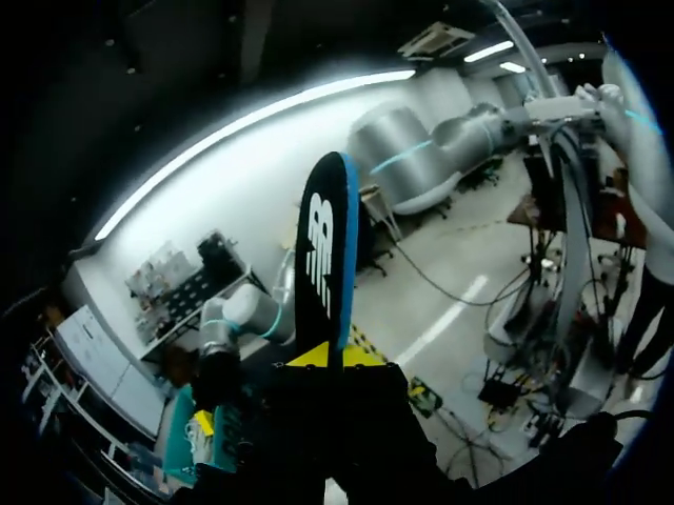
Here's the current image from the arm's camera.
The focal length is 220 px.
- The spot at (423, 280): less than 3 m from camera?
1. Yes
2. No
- 1
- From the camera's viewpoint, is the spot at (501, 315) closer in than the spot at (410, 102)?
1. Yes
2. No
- 1
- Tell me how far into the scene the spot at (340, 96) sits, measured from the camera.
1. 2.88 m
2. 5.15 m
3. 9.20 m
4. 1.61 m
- 1
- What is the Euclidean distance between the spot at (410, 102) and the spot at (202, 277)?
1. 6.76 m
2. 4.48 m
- 2
